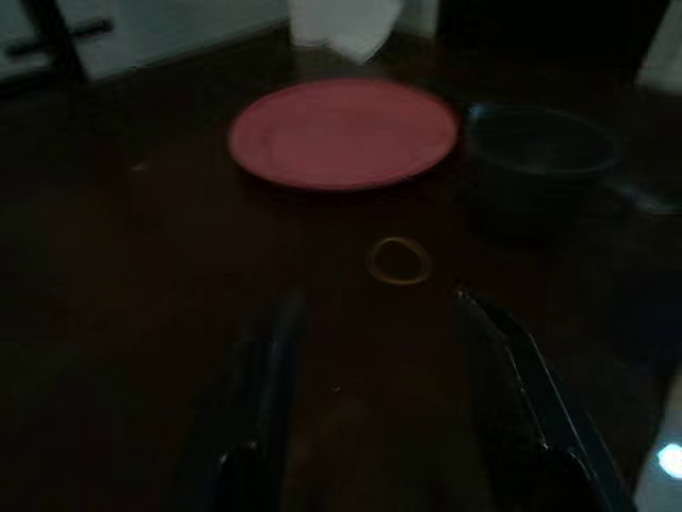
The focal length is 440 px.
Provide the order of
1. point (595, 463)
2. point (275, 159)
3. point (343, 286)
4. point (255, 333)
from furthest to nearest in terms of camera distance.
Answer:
point (275, 159), point (343, 286), point (255, 333), point (595, 463)

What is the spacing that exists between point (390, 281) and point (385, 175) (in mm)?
122

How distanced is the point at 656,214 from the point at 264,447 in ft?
1.275

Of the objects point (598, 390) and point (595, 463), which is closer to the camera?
point (595, 463)

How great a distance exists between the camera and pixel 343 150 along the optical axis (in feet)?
1.398

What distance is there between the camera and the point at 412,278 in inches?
11.81

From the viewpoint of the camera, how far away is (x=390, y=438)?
21.5 centimetres

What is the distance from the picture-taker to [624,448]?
8.44 inches

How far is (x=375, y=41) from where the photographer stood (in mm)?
644

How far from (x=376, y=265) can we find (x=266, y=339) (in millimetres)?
231

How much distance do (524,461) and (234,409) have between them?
0.154ft

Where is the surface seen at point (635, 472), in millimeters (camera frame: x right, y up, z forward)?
(137, -104, 206)

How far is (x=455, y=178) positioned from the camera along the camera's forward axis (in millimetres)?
388

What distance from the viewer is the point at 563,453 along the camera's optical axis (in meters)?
0.063

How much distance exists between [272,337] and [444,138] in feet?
1.249

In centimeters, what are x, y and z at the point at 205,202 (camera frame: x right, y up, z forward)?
(-12.2, 4.3, 37.6)

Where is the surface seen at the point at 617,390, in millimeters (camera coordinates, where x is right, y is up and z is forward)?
(147, -75, 237)

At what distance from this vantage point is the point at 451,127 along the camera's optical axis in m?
0.440

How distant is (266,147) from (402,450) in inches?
12.30

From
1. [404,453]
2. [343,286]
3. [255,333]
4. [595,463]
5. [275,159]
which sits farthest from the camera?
[275,159]

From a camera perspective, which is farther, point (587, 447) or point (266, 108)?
point (266, 108)

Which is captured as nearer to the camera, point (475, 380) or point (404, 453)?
point (475, 380)

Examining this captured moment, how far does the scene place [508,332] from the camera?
0.085 m
